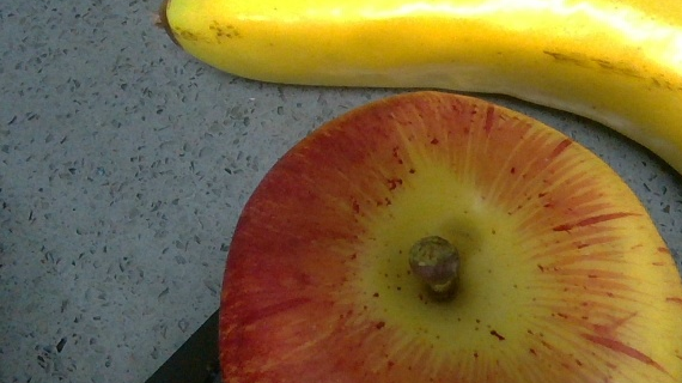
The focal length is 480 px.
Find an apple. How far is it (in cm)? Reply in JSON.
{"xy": [455, 289], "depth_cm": 6.7}
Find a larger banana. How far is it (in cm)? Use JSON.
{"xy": [480, 13], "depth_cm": 11.1}
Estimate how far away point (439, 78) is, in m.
0.124
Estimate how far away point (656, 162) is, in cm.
12.8
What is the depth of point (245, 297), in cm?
6.4
